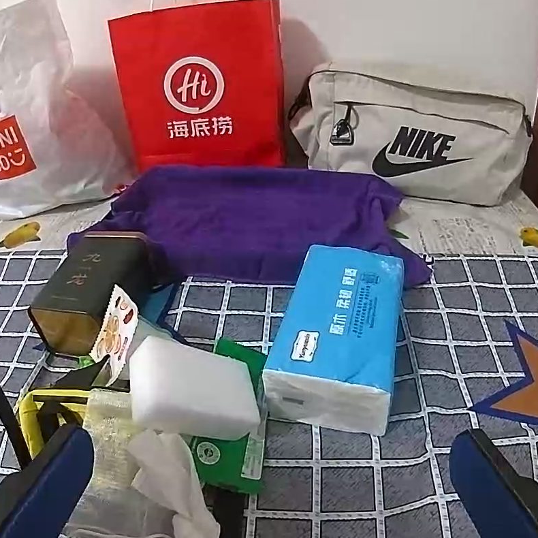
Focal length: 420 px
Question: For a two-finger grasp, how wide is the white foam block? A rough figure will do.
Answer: 2 inches

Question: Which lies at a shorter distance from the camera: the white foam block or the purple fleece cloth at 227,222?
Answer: The white foam block

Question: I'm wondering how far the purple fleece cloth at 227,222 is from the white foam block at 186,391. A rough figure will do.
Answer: 12 inches

